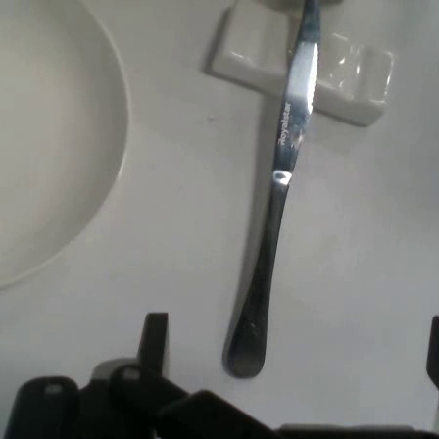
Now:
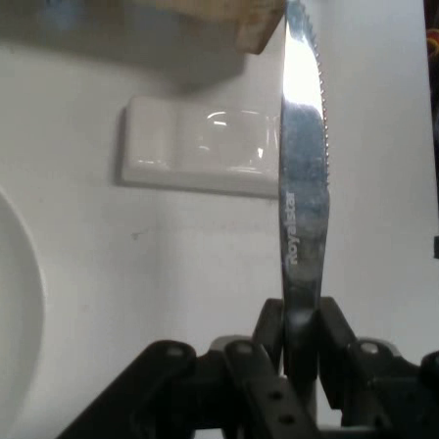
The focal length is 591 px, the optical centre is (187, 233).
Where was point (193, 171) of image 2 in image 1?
[275, 74]
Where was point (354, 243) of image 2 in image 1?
[400, 176]
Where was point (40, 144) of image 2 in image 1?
[149, 22]
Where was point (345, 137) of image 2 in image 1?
[417, 82]
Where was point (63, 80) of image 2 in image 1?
out of view
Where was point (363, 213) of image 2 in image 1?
[415, 152]
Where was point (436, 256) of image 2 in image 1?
out of view
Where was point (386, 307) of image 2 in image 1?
[414, 237]
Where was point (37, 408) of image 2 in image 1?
[99, 237]
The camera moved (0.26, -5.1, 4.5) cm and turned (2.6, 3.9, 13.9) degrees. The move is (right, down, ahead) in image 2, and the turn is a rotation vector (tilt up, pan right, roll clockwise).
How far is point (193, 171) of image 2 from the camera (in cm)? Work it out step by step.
Match in image 1: (275, 74)
Lens distortion: small
Corrected for the turn = (275, 74) rotated by (-2.6, -3.9, -13.9) degrees = (197, 92)
Parallax in y = 92 - 171 = -79 px
Pixels from centre = 92 - 233 = -141 px
Depth = (focal length * move down - pixels from centre * move ahead) / parallax = (591 * (-5.1) - (-141) * 4.5) / (-79) = (-3014.1 - (-634.5)) / (-79) = -2379.6 / (-79) = 30.1 cm
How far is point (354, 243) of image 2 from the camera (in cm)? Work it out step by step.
Match in image 1: (400, 176)
Lens distortion: small
Corrected for the turn = (400, 176) rotated by (-2.6, -3.9, -13.9) degrees = (339, 160)
Parallax in y = 160 - 243 = -83 px
Pixels from centre = 160 - 233 = -73 px
Depth = (focal length * move down - pixels from centre * move ahead) / parallax = (591 * (-5.1) - (-73) * 4.5) / (-83) = (-3014.1 - (-328.5)) / (-83) = -2685.6 / (-83) = 32.4 cm
